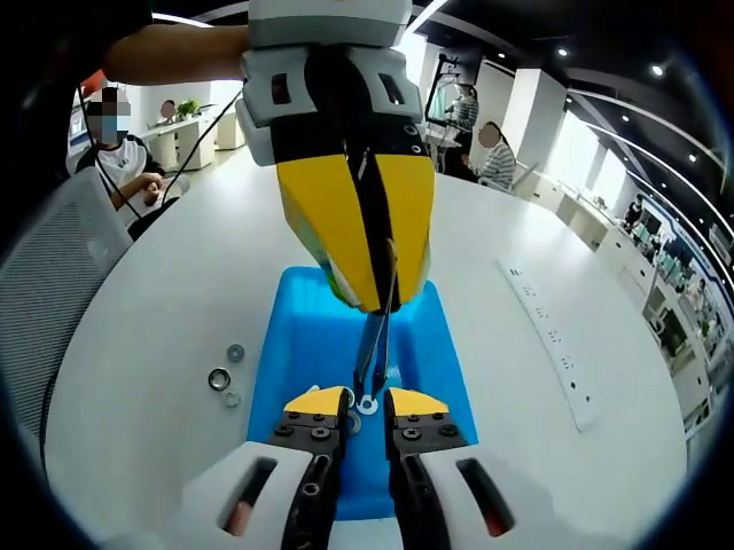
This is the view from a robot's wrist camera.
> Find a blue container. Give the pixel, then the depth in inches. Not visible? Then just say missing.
(430, 344), 7.0 inches
